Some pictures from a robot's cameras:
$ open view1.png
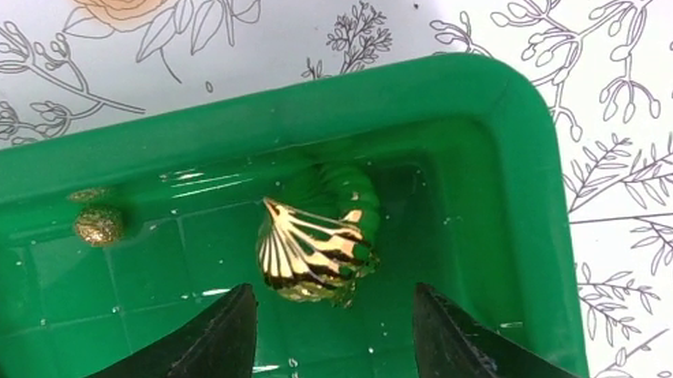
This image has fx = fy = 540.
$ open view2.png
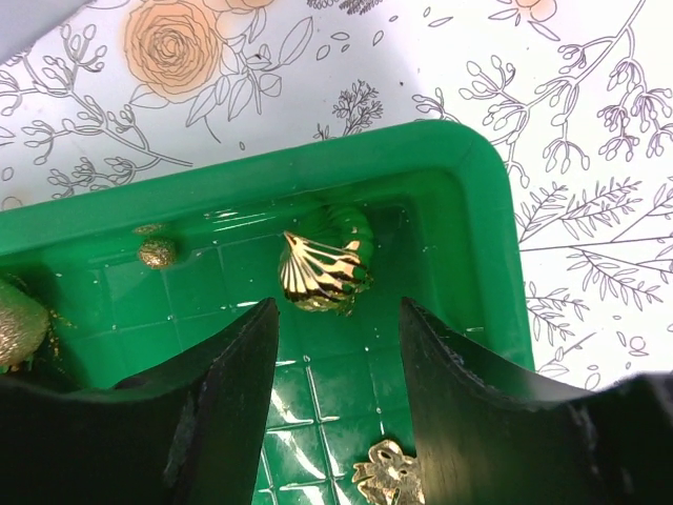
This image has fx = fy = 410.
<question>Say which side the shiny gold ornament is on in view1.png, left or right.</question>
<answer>left</answer>
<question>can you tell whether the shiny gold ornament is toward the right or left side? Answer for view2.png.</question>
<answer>left</answer>
